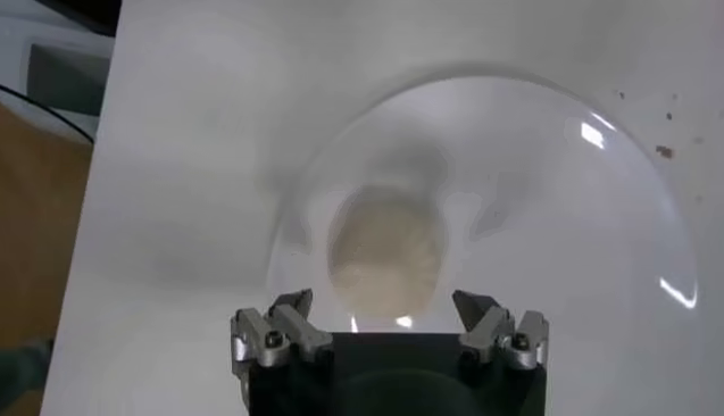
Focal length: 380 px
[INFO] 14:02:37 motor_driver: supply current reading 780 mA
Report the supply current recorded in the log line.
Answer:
The recorded supply current is 780 mA.
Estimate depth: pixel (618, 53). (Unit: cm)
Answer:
30.8
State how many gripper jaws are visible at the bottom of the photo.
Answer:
Two jaws.
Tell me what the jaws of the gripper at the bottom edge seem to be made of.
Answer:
The gripper's jaws seem to be made of metal.
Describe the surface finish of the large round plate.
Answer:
The plate has a smooth, glossy surface with bright reflections of light.
